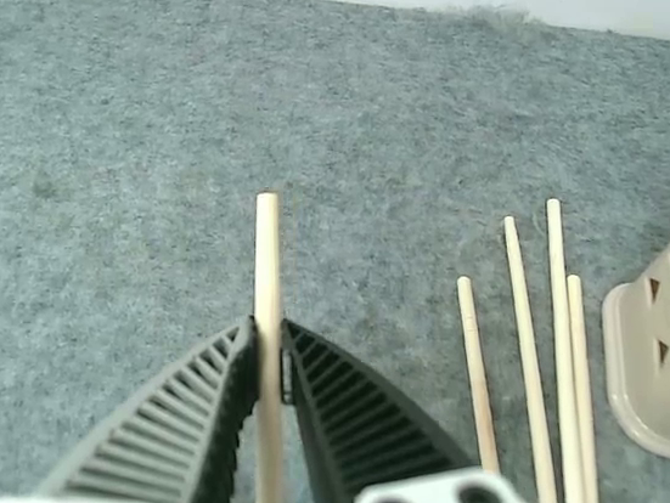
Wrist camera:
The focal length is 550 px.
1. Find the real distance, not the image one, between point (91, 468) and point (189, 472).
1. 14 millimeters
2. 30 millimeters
1
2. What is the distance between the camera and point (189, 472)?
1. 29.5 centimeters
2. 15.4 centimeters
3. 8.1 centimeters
3
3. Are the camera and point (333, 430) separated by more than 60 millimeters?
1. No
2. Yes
2
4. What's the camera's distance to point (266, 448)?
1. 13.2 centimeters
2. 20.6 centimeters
1
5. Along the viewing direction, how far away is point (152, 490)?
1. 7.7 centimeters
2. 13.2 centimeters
1
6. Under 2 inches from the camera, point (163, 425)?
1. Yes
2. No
2
